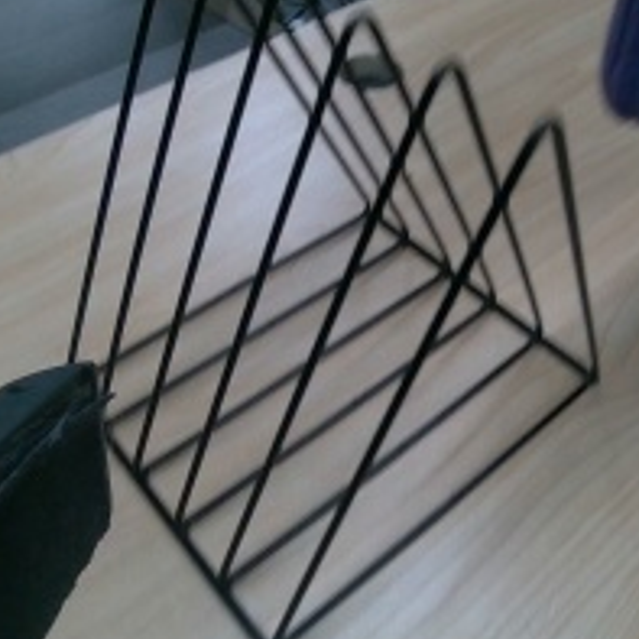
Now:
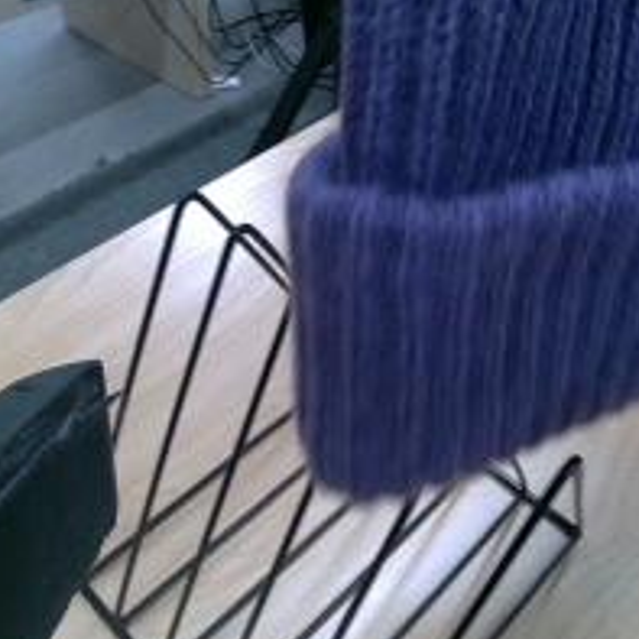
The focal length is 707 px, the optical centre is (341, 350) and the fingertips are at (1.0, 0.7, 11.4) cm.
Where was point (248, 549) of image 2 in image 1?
[278, 352]
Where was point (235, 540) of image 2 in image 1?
[265, 341]
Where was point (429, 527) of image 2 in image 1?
[448, 352]
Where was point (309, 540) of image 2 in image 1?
[336, 347]
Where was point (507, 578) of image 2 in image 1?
[512, 416]
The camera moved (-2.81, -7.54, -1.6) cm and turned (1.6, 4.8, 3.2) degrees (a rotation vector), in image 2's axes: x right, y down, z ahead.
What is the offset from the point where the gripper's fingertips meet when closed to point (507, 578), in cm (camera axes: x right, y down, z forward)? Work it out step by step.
In image 1: (512, 416)
Lens distortion: small
Without the rotation = (512, 416) rotated by (-1.6, -4.8, -3.2) degrees = (455, 427)
Disparity in y = 427 - 578 = -151 px
Pixels from centre = 427 - 350 = 77 px
Depth = (focal length * move down - pixels from centre * move ahead) / disparity = (707 * (-7.54) - 77 * (-1.6)) / (-151) = (-5330.78 - (-123.2)) / (-151) = -5207.58 / (-151) = 34.5 cm
Right of the camera = (x - centre x) * depth / focal length = (507 - 341) * 34.5 / 707 = 8.1 cm
Down from the camera = (y - centre y) * depth / focal length = (578 - 350) * 34.5 / 707 = 11.1 cm
From the fingertips = (right, down, depth) - fingertips = (8.1, 11.1, 34.5) - (1.0, 0.7, 11.4) = (7.1, 10.4, 23.1) cm
Between the fingers? no
